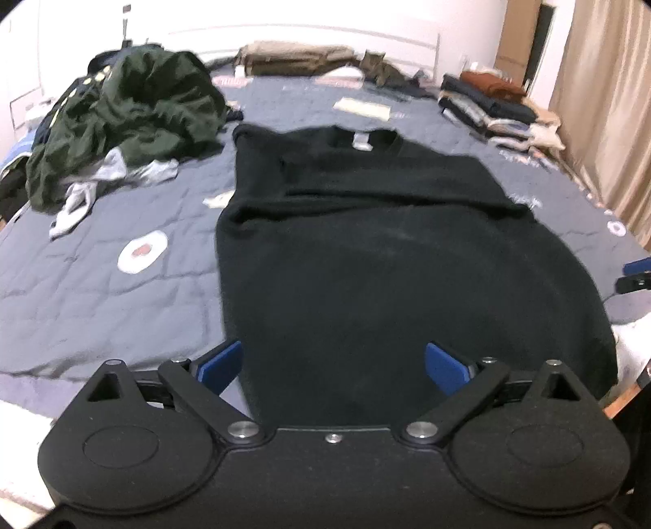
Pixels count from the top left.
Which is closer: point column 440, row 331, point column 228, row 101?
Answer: point column 440, row 331
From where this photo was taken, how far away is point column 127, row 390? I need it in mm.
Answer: 71 millimeters
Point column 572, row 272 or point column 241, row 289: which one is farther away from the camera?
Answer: point column 572, row 272
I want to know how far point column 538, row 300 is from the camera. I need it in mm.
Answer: 337 millimeters
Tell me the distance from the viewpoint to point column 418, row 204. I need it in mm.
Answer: 458 millimeters
